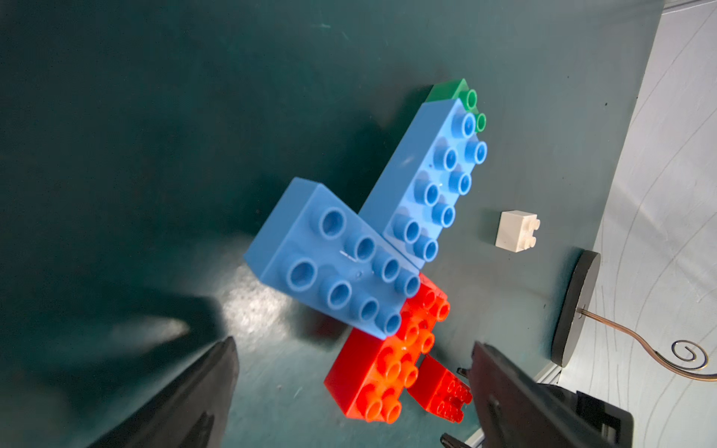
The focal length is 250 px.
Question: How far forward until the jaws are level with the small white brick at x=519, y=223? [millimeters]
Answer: about 134 millimeters

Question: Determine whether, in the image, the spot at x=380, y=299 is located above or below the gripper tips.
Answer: above

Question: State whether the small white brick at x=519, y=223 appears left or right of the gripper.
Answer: right

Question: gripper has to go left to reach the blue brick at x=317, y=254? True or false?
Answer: true

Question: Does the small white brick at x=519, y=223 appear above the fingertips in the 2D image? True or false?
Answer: true

